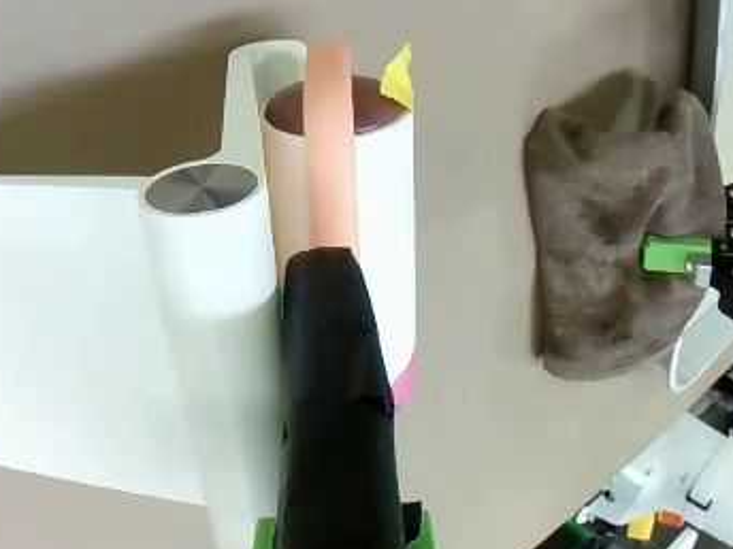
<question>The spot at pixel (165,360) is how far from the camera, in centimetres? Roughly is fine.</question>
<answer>Its depth is about 18cm.</answer>
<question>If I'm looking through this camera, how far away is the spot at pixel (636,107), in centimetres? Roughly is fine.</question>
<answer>About 41cm from the camera.</answer>
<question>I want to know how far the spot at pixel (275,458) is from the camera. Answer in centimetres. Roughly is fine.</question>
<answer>I'd say 18cm.</answer>
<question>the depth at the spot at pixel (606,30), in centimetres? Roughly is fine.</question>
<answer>The depth is 37cm.</answer>
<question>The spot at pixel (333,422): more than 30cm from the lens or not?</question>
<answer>no</answer>
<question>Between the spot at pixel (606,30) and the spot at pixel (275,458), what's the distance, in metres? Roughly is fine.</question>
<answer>Roughly 0.30m.</answer>
